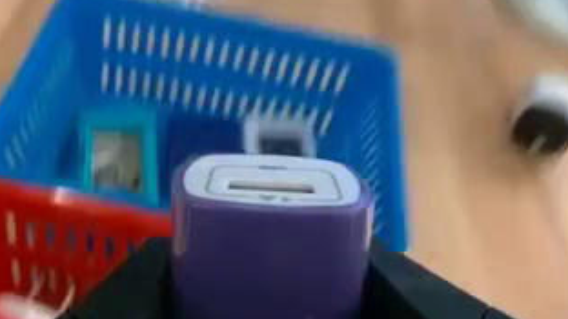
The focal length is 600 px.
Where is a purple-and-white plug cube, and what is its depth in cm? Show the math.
Position in the image: (270, 210)
Endpoints: (172, 291), (361, 291)
Size in the image = 361 - 172 = 189 px
Actual size ≈ 2.7 cm
Depth = focal length · actual size / size in the image = 600 · 2.7 / 189 = 8.6 cm
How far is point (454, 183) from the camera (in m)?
0.30
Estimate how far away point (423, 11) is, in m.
0.40
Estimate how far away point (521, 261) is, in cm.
27.6
